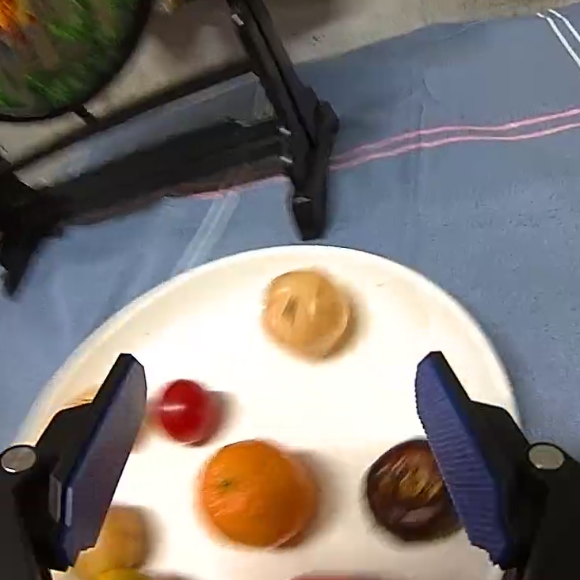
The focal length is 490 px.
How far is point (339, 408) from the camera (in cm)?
21.1
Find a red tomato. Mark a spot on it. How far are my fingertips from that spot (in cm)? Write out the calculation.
Where the fingertips would meet: pixel (288, 370), depth ≈ 12.9 cm
Red tomato: pixel (186, 410), depth ≈ 21.7 cm
Ahead = object depth - fingertip depth = 21.7 - 12.9 = 8.8 cm
Right of the fingertips ≈ -4.7 cm
Down from the fingertips ≈ 4.6 cm
Straight-line distance = √(ahead² + right² + down²) = √(8.8² + (-4.7)² + 4.6²) = 11.0 cm
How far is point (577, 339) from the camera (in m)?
0.178
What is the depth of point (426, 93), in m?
0.368
